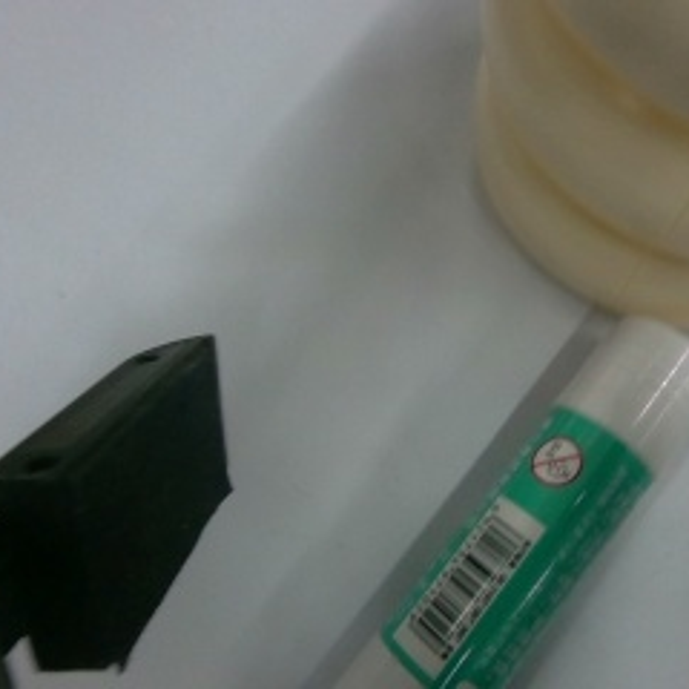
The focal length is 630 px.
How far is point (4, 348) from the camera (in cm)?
15.1
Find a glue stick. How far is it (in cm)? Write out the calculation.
Location: (452, 641)
Endpoints: (490, 494), (583, 566)
Size in the image = √((583 - 490)² + (566 - 494)²) = 118 px
Actual size ≈ 2.2 cm
Depth = focal length × actual size / size in the image = 630 × 2.2 / 118 = 11.7 cm
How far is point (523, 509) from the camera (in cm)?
11.7
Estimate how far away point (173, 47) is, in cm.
17.4
